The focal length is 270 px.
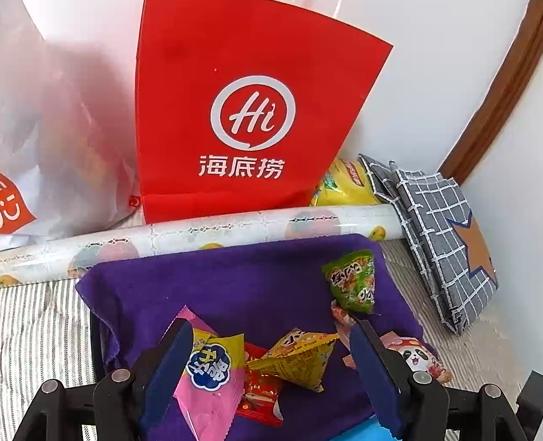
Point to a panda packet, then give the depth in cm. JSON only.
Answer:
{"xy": [416, 356], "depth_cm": 18.8}

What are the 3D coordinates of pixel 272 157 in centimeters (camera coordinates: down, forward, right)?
(-7.0, 29.0, 0.1)

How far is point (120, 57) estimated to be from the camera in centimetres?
23.0

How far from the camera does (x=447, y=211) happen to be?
1.512 ft

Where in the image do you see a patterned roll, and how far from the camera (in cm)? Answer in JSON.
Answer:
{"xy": [180, 237], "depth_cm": 25.7}

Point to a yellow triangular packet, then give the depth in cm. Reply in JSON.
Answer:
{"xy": [301, 356], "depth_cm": 17.7}

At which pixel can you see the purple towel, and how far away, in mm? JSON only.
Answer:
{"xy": [248, 280], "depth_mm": 287}

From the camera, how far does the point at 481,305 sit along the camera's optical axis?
344mm

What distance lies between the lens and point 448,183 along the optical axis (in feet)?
1.596

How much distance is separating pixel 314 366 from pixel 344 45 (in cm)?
28.3

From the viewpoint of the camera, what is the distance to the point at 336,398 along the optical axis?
21.4 centimetres

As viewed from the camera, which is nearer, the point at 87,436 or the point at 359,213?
the point at 87,436

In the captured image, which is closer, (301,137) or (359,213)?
(301,137)

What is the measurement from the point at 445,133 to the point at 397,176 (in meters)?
0.280

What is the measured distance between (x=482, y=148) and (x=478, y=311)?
41.4 cm

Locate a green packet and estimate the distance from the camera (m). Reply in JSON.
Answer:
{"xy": [352, 282], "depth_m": 0.275}

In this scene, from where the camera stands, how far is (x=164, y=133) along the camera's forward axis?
23.1cm

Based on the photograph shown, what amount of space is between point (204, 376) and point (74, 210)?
0.676 ft

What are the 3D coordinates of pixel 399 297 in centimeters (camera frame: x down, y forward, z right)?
(9.2, 29.1, 15.9)

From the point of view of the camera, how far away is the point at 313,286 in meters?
0.303

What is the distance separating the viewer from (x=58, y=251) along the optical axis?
20.4 cm

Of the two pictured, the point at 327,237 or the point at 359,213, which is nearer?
the point at 327,237

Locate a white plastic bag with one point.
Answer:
(8, 155)
